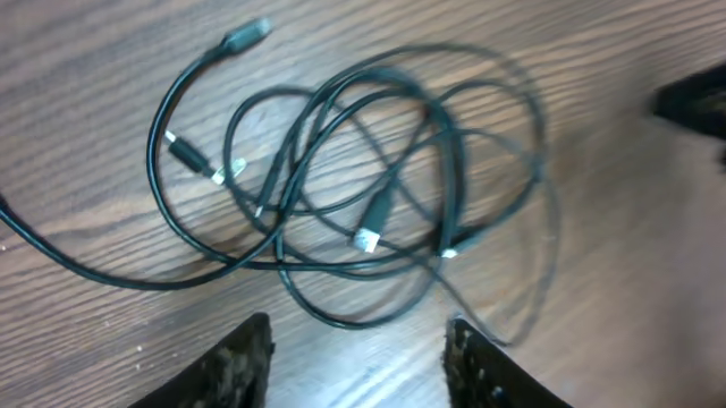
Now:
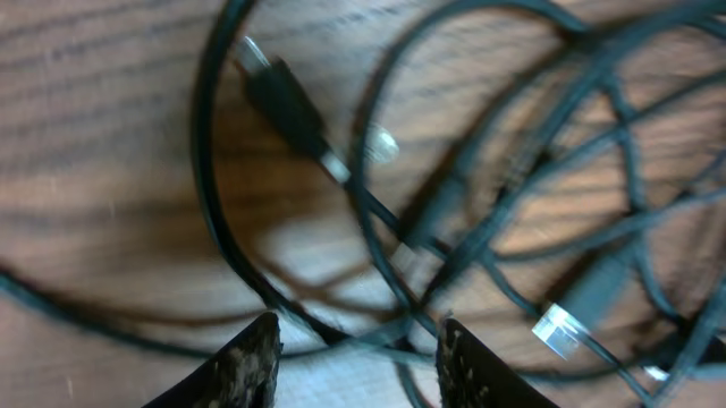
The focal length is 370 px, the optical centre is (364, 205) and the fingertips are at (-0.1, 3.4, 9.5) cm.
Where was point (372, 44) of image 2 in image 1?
[223, 124]
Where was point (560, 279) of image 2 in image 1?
[364, 215]
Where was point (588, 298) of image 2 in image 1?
[374, 218]
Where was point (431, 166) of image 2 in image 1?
[267, 168]
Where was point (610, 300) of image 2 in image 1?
[388, 217]
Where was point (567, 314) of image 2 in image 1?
[367, 230]
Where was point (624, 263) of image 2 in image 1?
[390, 196]
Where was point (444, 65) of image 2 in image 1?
[260, 124]
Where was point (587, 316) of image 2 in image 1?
[377, 228]
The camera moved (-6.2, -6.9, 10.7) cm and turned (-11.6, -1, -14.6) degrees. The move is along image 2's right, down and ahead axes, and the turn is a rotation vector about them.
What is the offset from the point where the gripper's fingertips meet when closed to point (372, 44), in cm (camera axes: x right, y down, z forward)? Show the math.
Match in image 1: (223, 124)
Lens distortion: small
Corrected for the turn = (223, 124) rotated by (11.6, 1, 14.6) degrees = (256, 6)
Disparity in x = 256 - 372 = -116 px
Pixels from centre = 256 - 364 = -108 px
Depth = (focal length * move right - pixels from centre * move ahead) / disparity = (370 * (-6.2) - (-108) * 10.7) / (-116) = (-2294 - (-1155.6)) / (-116) = -1138.4 / (-116) = 9.8 cm
Right of the camera = (x - centre x) * depth / focal length = (372 - 364) * 9.8 / 370 = 0.2 cm
Down from the camera = (y - centre y) * depth / focal length = (44 - 205) * 9.8 / 370 = -4.3 cm
From the fingertips = (right, down, depth) - fingertips = (0.2, -4.3, 9.8) - (-0.1, 3.4, 9.5) = (0.3, -7.7, 0.3) cm
Between the fingers? no
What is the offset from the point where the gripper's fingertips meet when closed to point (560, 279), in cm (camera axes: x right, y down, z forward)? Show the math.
Match in image 1: (364, 215)
Lens distortion: small
Corrected for the turn = (364, 215) rotated by (11.6, 1, 14.6) degrees = (378, 141)
Disparity in x = 378 - 560 = -182 px
Pixels from centre = 378 - 364 = 14 px
Depth = (focal length * move right - pixels from centre * move ahead) / disparity = (370 * (-6.2) - 14 * 10.7) / (-182) = (-2294 - 149.8) / (-182) = -2443.8 / (-182) = 13.4 cm
Right of the camera = (x - centre x) * depth / focal length = (560 - 364) * 13.4 / 370 = 7.1 cm
Down from the camera = (y - centre y) * depth / focal length = (279 - 205) * 13.4 / 370 = 2.7 cm
From the fingertips = (right, down, depth) - fingertips = (7.1, 2.7, 13.4) - (-0.1, 3.4, 9.5) = (7.2, -0.7, 3.9) cm
Between the fingers? no
